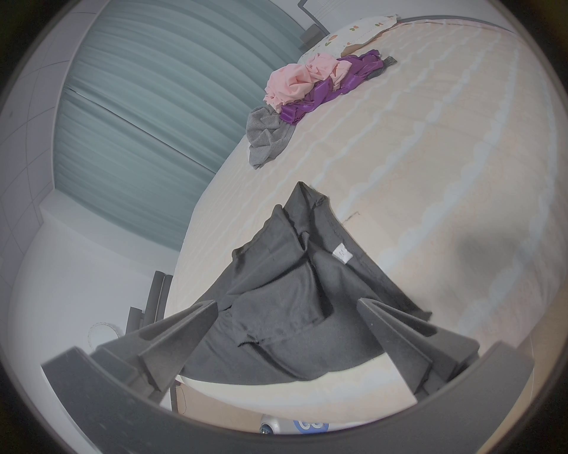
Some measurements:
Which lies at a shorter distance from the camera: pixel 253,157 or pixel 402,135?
pixel 402,135
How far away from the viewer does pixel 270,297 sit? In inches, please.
6.6
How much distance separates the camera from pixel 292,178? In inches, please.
10.5
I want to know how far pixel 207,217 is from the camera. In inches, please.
27.1
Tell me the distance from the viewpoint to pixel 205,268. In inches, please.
16.7
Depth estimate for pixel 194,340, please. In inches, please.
2.5
